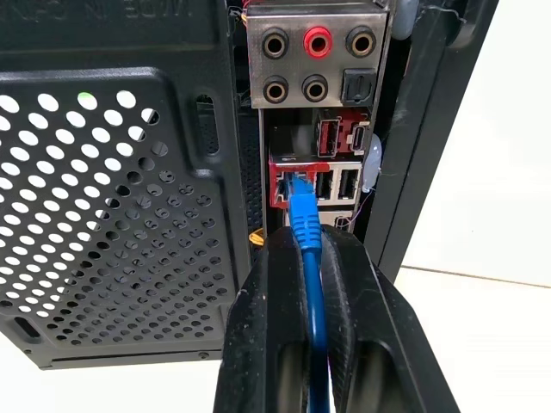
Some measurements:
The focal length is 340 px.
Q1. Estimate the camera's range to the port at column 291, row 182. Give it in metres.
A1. about 0.119 m

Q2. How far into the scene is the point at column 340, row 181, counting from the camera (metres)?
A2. about 0.125 m

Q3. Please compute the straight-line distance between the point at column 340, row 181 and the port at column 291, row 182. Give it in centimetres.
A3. about 2.0 cm

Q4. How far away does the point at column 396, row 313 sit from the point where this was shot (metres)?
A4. about 0.063 m

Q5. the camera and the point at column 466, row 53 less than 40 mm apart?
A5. no

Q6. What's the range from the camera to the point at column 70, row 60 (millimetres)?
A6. about 88 mm

